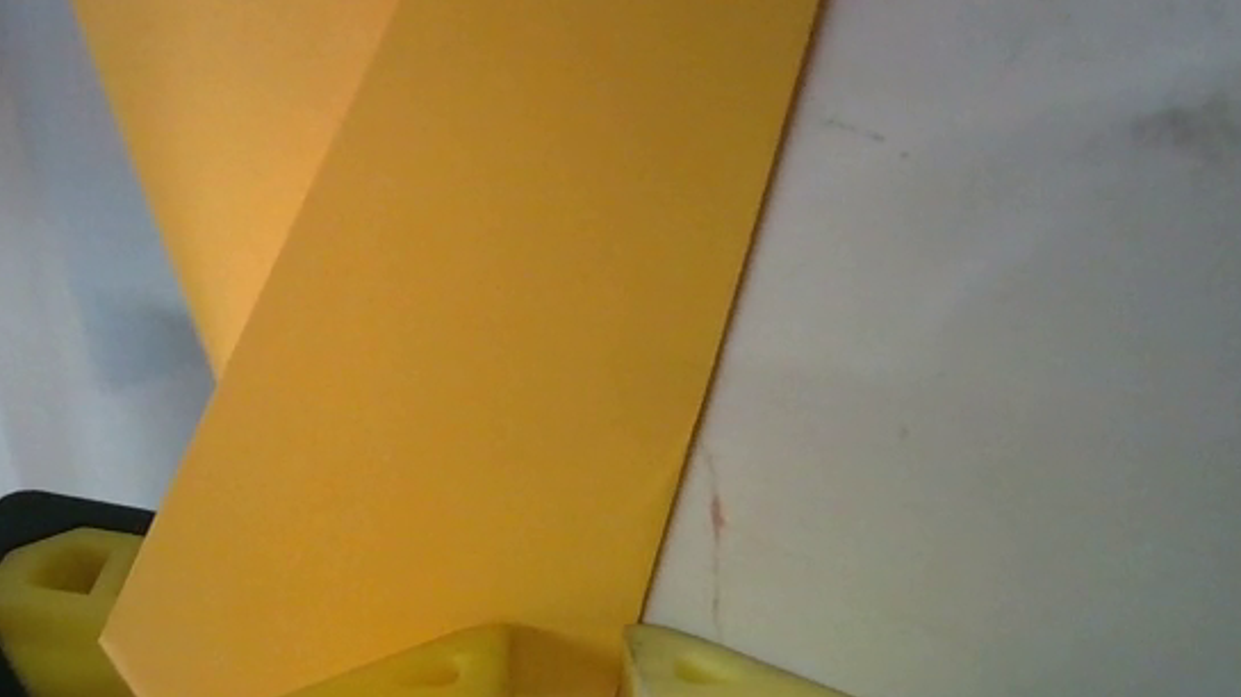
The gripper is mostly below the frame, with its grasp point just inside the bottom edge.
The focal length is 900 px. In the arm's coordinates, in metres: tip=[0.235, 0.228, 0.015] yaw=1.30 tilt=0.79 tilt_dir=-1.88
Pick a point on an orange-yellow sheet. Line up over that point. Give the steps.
Orange-yellow sheet: at (440, 443)
Where the gripper would land: (568, 670)
Error right in the picture ≈ -0.010 m
Error up in the picture ≈ 0.026 m
Picture right, in the arm's axes = (cos(yaw), sin(yaw)) = (cos(1.30), sin(1.30)) = (0.267, 0.964)
Picture up, in the arm's axes = (-sin(yaw), cos(yaw)) = (-0.964, 0.267)
Move = error right × picture right + error up × picture up = -0.010 × (0.267, 0.964) + 0.026 × (-0.964, 0.267) = (-0.028, -0.003) m
New position = tip + move = (0.235, 0.228) + (-0.028, -0.003) = (0.207, 0.225) m
Distance to move = √((-0.028)² + (-0.003)²) = 0.028 m
Lined up to begin with (within 0.02 m)? 0.028 ≥ 0.02, so no
